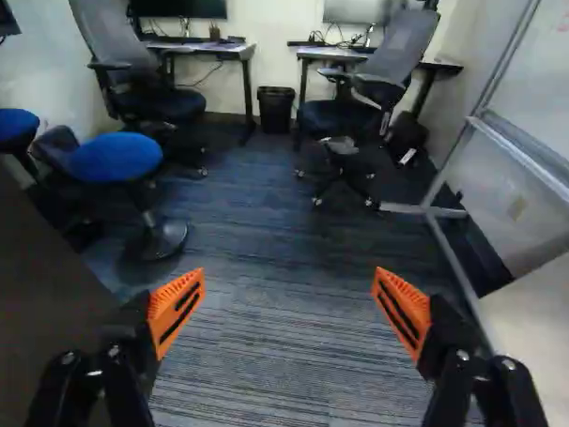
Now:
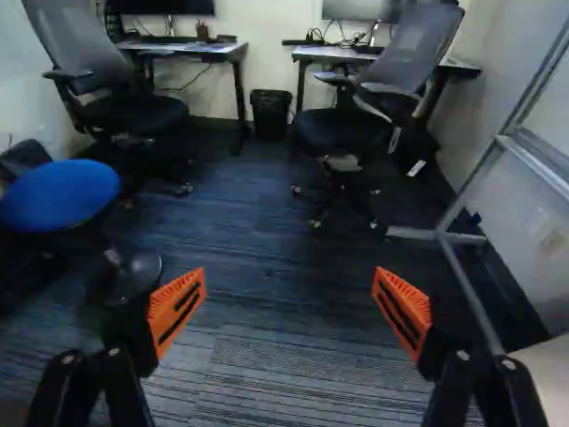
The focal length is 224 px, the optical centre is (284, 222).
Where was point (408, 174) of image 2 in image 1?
[401, 161]
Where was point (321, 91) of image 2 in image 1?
[322, 87]
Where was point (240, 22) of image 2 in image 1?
[250, 25]
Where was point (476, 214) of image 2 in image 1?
[458, 193]
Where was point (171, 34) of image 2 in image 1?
[186, 35]
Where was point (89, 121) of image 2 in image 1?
[123, 108]
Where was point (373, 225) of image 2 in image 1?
[367, 203]
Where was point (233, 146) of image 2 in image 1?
[241, 138]
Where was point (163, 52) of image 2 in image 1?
[186, 50]
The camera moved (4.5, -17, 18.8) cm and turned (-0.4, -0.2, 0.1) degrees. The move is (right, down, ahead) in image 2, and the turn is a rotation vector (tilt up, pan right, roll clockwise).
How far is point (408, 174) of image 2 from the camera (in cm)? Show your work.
Same point in image 1: (401, 161)
Lens distortion: small
Without the rotation = (401, 161) rotated by (0.4, 0.2, -0.1) degrees = (402, 159)
Parallax in y = 159 - 174 = -15 px
Pixels from centre = 159 - 222 = -63 px
Depth = (focal length × move down - pixels from centre × move ahead) / parallax = (224 × (-17) - (-63) × 18.8) / (-15) = (-3808 - (-1184.4)) / (-15) = -2623.6 / (-15) = 174.9 cm
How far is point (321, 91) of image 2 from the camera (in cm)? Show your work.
Same point in image 1: (322, 87)
Lens distortion: small
Without the rotation = (322, 87) rotated by (0.4, 0.2, -0.1) degrees = (323, 85)
Parallax in y = 85 - 91 = -6 px, too small to triangulate
Depth by eye ≈ 205.2 cm
